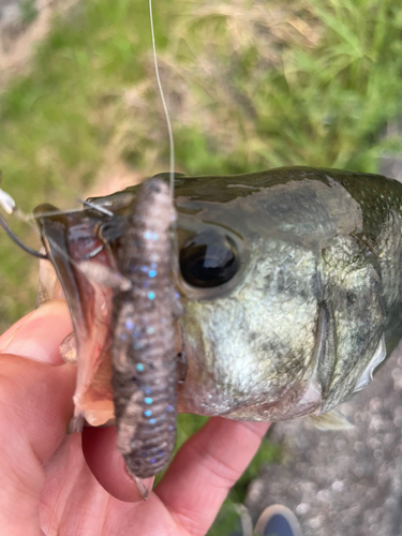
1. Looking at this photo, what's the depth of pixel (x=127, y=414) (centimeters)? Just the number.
12.3
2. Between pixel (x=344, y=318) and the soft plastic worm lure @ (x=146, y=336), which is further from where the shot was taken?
pixel (x=344, y=318)
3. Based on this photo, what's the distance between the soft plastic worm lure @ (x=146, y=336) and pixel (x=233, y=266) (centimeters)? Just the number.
2.5
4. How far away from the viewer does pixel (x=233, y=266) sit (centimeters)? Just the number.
12.8
